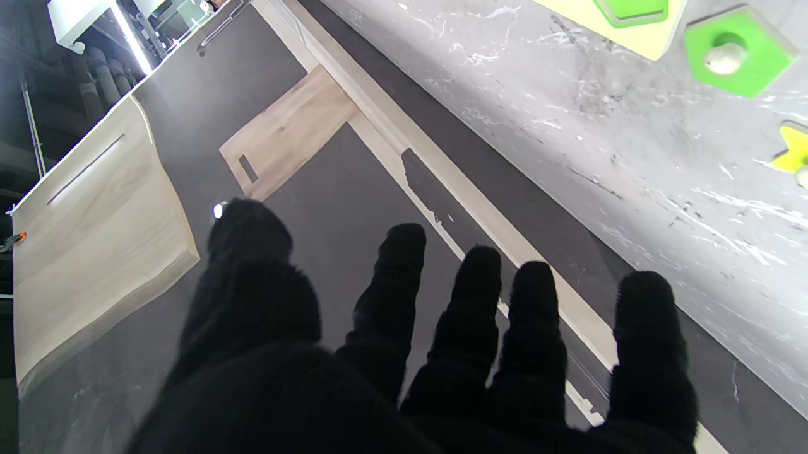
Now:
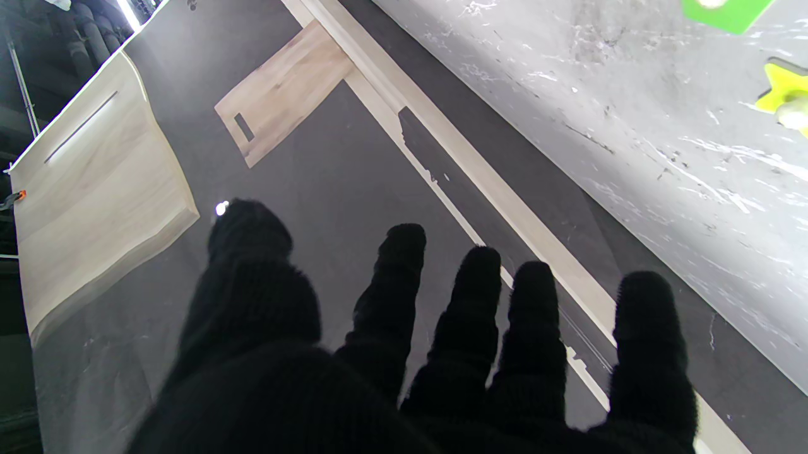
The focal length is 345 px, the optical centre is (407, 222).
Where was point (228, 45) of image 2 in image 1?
[235, 89]
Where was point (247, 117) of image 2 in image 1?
[251, 159]
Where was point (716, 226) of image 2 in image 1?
[734, 276]
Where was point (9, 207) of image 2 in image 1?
[8, 248]
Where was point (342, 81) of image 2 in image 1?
[346, 123]
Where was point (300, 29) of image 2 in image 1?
[305, 73]
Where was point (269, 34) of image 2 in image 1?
[277, 77]
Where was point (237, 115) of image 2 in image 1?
[241, 156]
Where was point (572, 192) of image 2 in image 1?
[579, 233]
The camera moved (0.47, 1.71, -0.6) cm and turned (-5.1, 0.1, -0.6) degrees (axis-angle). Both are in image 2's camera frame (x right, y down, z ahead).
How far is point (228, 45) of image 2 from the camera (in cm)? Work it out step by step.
In image 1: (235, 89)
Lens distortion: small
Corrected for the turn = (235, 89) rotated by (5.1, -0.1, 0.6) degrees = (229, 50)
Disparity in y = 50 - 45 = 5 px, too small to triangulate
Depth by eye ≈ 78.4 cm
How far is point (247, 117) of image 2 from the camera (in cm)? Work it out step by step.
In image 1: (251, 159)
Lens distortion: small
Corrected for the turn = (251, 159) rotated by (5.1, -0.1, 0.6) degrees = (248, 125)
Disparity in y = 125 - 117 = 8 px, too small to triangulate
Depth by eye ≈ 72.1 cm
